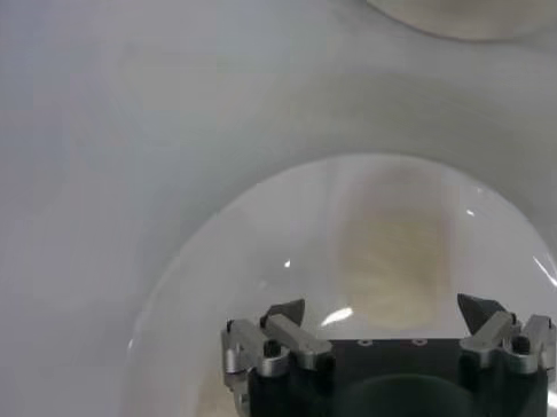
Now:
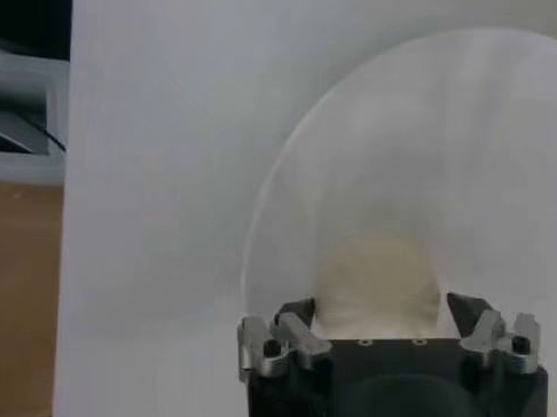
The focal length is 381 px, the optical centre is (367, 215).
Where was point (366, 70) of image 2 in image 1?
[254, 191]
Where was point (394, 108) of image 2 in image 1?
[285, 223]
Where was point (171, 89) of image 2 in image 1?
[68, 203]
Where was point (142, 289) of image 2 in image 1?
[20, 402]
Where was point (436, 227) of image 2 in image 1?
[329, 332]
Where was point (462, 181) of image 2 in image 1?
[355, 288]
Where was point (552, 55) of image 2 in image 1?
[435, 176]
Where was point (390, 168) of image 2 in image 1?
[282, 278]
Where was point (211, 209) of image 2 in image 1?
[102, 318]
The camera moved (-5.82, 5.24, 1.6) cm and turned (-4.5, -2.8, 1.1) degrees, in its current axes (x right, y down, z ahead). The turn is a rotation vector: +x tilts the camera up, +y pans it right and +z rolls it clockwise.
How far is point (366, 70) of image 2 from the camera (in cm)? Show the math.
Match in image 1: (254, 191)
Lens distortion: small
With the camera's turn undone = (254, 191) rotated by (4.5, 2.8, -1.1) degrees = (272, 163)
Disparity in x = 272 - 366 = -94 px
Pixels from centre = 272 - 367 = -95 px
Depth = (focal length * move right - pixels from centre * move ahead) / disparity = (381 * (-5.82) - (-95) * 1.6) / (-94) = (-2217.42 - (-152)) / (-94) = -2065.42 / (-94) = 22.0 cm
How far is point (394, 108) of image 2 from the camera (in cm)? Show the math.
Match in image 1: (285, 223)
Lens distortion: small
With the camera's turn undone = (285, 223) rotated by (4.5, 2.8, -1.1) degrees = (304, 194)
Disparity in x = 304 - 394 = -90 px
Pixels from centre = 304 - 367 = -63 px
Depth = (focal length * move right - pixels from centre * move ahead) / disparity = (381 * (-5.82) - (-63) * 1.6) / (-90) = (-2217.42 - (-100.8)) / (-90) = -2116.62 / (-90) = 23.5 cm
